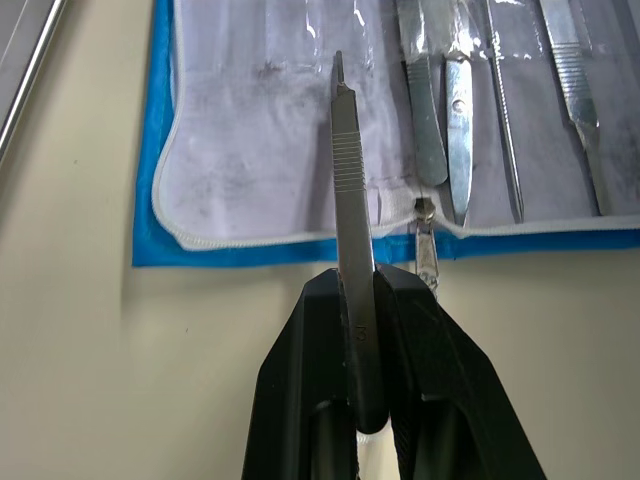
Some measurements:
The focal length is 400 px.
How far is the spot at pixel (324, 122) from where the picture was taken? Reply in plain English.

134 millimetres or so.

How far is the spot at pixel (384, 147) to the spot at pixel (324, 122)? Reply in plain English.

Approximately 22 millimetres.

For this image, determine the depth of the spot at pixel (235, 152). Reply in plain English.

Close to 134 millimetres.

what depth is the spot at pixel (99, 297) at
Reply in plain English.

About 132 millimetres from the camera.

